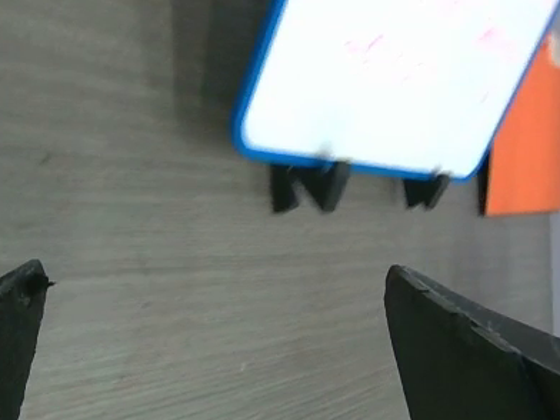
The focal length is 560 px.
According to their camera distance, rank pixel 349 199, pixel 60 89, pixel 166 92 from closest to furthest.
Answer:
pixel 60 89
pixel 166 92
pixel 349 199

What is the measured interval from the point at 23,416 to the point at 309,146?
0.184 metres

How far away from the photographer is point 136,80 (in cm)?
25.0

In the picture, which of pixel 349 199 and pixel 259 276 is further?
pixel 349 199

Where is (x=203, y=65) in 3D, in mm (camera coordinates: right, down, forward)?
(-39, -74, 284)

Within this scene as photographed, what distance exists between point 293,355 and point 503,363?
0.827 ft

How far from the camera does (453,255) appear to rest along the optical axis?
52.8 cm

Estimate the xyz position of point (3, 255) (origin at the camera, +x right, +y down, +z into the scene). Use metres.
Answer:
(-0.102, 0.017, 0.199)

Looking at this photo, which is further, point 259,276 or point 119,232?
point 259,276

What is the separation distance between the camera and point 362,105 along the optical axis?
12.53 inches

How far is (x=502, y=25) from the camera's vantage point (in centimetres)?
39.9

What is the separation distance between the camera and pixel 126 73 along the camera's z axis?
0.246 metres

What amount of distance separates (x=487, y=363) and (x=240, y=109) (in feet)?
0.585

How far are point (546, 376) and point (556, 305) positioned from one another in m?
0.826

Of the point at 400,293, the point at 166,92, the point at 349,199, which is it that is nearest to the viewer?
the point at 400,293

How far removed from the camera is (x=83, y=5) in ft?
0.751

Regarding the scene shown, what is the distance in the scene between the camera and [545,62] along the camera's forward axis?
0.748 metres

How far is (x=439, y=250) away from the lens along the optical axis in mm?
506

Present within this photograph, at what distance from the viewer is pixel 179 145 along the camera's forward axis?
0.884 feet

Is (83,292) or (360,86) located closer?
(83,292)

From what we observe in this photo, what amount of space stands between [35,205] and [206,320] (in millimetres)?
108

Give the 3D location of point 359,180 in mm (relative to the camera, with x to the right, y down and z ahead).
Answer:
(55, -21, 401)

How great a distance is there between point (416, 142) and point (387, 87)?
0.215ft
